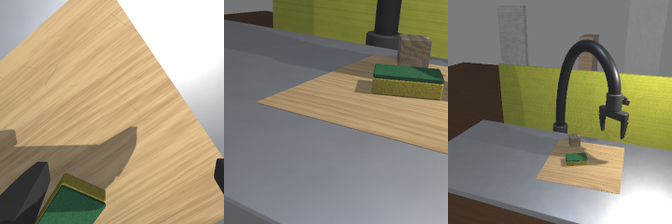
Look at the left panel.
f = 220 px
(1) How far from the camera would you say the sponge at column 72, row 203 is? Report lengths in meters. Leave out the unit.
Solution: 0.276
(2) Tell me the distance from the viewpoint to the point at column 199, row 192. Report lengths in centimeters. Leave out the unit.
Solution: 31.5
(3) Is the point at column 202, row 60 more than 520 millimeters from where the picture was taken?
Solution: no
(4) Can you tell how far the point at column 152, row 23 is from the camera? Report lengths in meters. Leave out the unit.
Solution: 0.228
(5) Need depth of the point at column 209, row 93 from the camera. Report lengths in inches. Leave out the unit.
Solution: 10.2
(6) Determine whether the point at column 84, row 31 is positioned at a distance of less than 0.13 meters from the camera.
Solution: no
